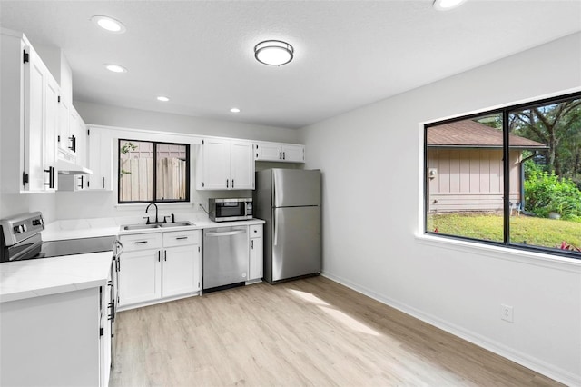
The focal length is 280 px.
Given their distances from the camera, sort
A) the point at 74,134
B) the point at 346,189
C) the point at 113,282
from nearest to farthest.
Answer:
the point at 113,282 < the point at 74,134 < the point at 346,189

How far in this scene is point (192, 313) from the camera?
10.4ft

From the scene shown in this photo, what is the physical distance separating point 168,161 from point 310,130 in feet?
7.77

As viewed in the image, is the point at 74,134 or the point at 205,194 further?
the point at 205,194

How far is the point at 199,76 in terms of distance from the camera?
279cm

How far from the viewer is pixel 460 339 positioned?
8.67 ft

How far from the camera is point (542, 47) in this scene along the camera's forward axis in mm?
2160

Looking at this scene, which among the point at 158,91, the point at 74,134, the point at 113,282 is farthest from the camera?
the point at 158,91

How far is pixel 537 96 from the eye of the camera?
2195mm

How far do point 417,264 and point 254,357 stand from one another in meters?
1.95

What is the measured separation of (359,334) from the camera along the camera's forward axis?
2729 millimetres

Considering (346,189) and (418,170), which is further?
(346,189)

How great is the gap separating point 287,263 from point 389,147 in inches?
86.4

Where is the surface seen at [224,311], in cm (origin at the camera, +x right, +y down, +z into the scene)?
(-76, 135, 324)

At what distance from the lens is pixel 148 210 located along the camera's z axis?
3.94 meters

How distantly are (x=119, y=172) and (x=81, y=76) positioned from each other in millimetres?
1390

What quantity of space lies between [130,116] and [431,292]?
171 inches

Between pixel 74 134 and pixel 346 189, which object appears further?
pixel 346 189

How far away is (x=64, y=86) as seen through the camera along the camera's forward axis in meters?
2.36

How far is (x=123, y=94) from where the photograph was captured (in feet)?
10.8

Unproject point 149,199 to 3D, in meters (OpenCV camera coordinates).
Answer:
(-2.01, 0.08, 4.02)

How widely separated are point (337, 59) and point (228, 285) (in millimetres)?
3163

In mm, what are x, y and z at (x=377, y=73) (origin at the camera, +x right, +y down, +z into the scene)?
(832, -1155, 2701)
